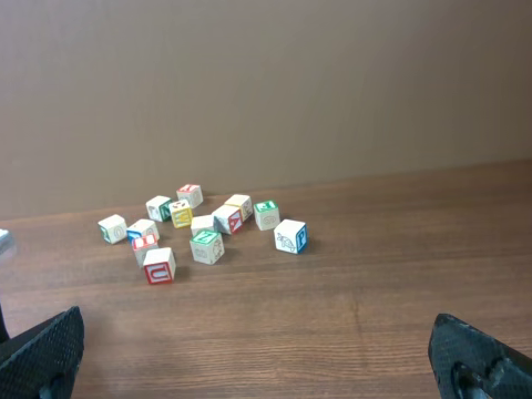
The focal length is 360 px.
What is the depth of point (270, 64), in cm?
55.6
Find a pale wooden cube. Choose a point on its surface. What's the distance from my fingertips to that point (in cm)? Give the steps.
Where the fingertips would meet: at (256, 330), depth ≈ 9.5 cm
Pale wooden cube: at (207, 242), depth ≈ 44.7 cm
Ahead = object depth − fingertip depth = 44.7 − 9.5 = 35.2 cm
Right of the fingertips ≈ -6.1 cm
Down from the fingertips ≈ 1.9 cm
Straight-line distance = √(ahead² + right² + down²) = √(35.2² + (-6.1)² + 1.9²) = 35.8 cm
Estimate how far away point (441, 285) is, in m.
0.364
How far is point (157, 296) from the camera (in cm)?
40.9
